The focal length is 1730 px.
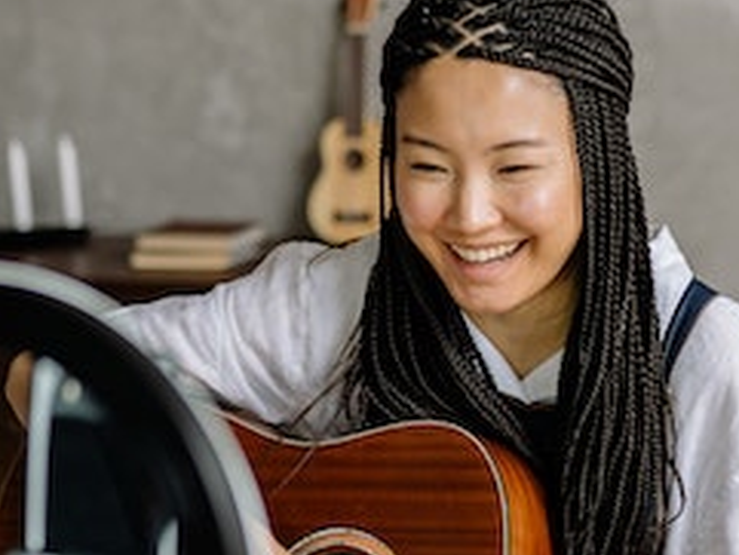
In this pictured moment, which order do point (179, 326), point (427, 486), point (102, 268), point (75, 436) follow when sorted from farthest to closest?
1. point (102, 268)
2. point (179, 326)
3. point (427, 486)
4. point (75, 436)

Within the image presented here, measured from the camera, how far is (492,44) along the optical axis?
4.33 ft

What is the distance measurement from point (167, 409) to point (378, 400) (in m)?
0.82

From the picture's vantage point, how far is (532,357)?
1486mm

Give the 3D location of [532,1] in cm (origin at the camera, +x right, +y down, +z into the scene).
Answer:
(13, -21, 134)

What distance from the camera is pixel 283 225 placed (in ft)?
10.3

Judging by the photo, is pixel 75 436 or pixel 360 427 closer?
pixel 75 436

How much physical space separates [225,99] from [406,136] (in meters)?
1.79

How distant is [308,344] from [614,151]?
0.36 metres

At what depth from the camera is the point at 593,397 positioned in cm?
140

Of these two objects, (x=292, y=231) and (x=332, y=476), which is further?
(x=292, y=231)

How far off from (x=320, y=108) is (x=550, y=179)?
5.70 feet

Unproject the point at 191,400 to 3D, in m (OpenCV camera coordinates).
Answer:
(-0.07, 0.05, 0.68)

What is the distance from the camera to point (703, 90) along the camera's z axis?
2.75 metres

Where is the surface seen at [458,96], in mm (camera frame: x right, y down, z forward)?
(68, -138, 1320)

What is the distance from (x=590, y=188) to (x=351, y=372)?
29 cm

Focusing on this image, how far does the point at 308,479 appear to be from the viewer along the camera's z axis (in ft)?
4.51

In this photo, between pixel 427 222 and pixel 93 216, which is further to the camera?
pixel 93 216

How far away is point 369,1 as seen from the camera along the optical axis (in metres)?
2.90

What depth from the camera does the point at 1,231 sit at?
3.19m

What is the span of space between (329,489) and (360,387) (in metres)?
0.16

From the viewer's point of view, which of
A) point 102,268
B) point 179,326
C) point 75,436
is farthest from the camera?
point 102,268

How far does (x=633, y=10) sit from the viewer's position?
2768mm
